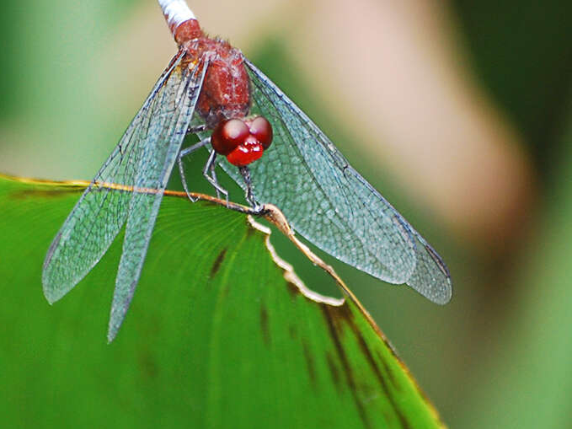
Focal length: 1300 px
Input: Is the dragonfly at (237, 147) in front of point (465, 281), as seen from the camera?
1: Yes
2: No
Output: 1
Input: How far is point (231, 142) from where the picture was taken?
1: 14 mm
2: 56 mm
3: 28 mm
4: 112 mm
Output: 4
Input: Note to self: check how much farther point (462, 23) is from the camera than point (35, 379).
1: 28 mm
2: 71 mm
3: 17 mm
4: 44 mm
Output: 2
Input: Determine the distance from point (35, 379) to the dragonfly at (237, 147).
1: 23 mm
2: 16 mm
3: 34 mm
4: 49 mm
Output: 3
